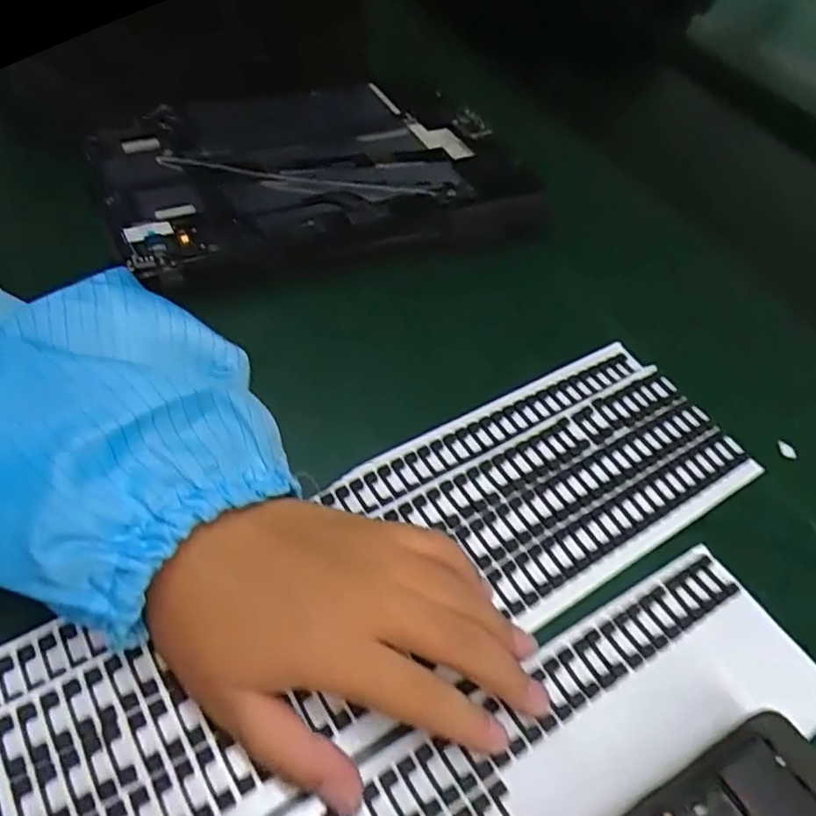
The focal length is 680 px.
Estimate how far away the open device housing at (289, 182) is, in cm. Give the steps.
Edges: (115, 244), (538, 182)
Physical span ≈ 24.5 cm
Apparent span = √((538 - 115)² + (244 - 182)²) = 428 px
Distance = focal length × physical span / apparent span = 680 × 24.5 / 428 = 38.9 cm
